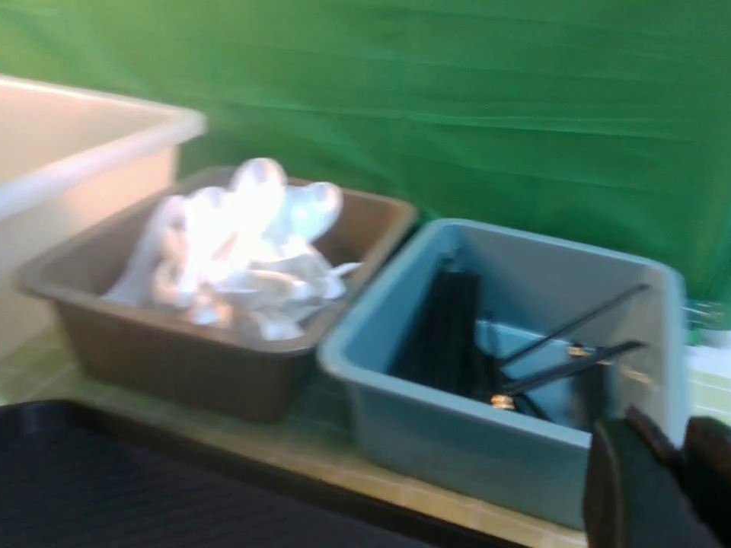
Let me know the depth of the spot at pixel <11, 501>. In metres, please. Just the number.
0.439
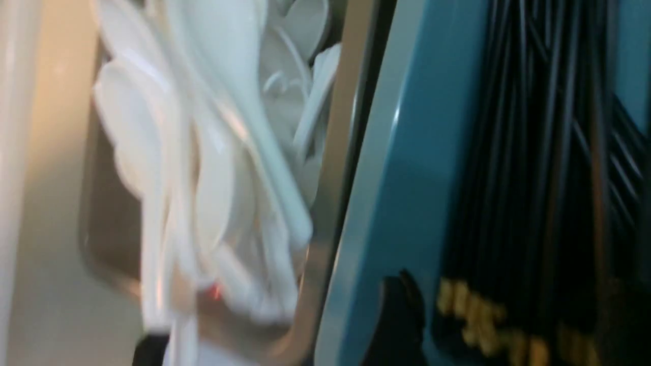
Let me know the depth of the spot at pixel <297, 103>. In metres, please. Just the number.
0.254
